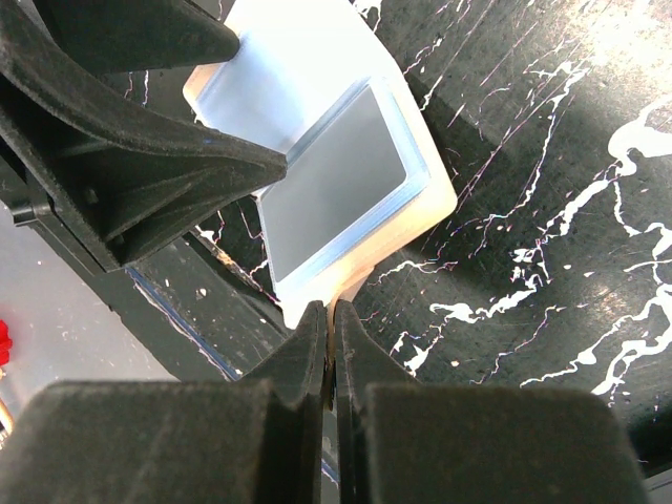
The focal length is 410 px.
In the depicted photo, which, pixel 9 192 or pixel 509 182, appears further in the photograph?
pixel 509 182

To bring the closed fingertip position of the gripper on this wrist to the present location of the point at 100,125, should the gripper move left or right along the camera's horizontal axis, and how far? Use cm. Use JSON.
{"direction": "left", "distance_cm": 5.6}

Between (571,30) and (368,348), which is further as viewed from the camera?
(571,30)

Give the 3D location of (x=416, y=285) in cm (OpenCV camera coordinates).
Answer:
(4.0, 1.5, 20.9)

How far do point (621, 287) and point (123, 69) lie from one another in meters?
0.238

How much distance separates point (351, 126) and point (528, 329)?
122 mm

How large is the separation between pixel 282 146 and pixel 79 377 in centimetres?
37.0

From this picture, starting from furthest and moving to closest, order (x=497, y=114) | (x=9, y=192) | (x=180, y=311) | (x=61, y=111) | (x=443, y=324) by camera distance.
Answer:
1. (x=180, y=311)
2. (x=443, y=324)
3. (x=497, y=114)
4. (x=9, y=192)
5. (x=61, y=111)

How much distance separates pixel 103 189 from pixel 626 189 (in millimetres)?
188

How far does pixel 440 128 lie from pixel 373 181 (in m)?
0.048

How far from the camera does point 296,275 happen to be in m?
0.178

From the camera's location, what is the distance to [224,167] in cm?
15.5

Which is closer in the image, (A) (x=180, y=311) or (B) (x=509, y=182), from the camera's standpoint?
(B) (x=509, y=182)

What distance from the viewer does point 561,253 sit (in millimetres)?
172

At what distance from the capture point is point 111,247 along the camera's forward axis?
0.471 feet

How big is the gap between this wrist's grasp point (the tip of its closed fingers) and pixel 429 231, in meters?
0.073

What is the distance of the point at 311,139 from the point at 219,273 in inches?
4.89

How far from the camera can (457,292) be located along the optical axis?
0.199 metres

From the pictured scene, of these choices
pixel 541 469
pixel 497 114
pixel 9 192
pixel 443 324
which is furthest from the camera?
pixel 443 324

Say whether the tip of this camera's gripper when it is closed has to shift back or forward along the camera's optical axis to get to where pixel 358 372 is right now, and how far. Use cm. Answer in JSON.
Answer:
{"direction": "back", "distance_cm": 6.6}

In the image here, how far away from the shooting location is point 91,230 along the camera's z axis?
127mm

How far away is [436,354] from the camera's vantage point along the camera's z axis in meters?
0.216

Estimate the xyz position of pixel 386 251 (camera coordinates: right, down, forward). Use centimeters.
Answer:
(1.8, -0.2, 15.1)

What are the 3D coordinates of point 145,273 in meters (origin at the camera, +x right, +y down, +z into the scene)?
(-0.147, 0.013, 0.316)

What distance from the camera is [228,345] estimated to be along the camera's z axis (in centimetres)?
29.8

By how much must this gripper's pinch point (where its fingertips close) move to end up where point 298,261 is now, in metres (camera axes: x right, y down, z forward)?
(-0.015, -0.017, 0.030)

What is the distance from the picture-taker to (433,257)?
200 mm
